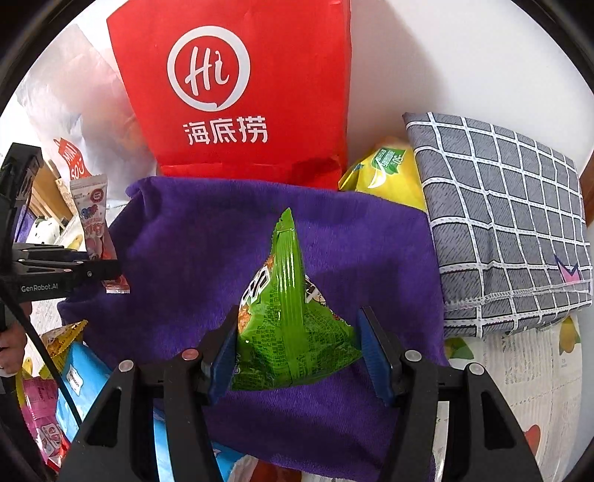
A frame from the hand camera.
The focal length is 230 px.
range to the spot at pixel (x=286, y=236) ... 90mm
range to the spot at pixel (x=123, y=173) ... 226mm
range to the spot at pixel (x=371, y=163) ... 204mm
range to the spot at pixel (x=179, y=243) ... 217mm
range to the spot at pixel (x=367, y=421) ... 108mm
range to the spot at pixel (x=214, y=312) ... 173mm
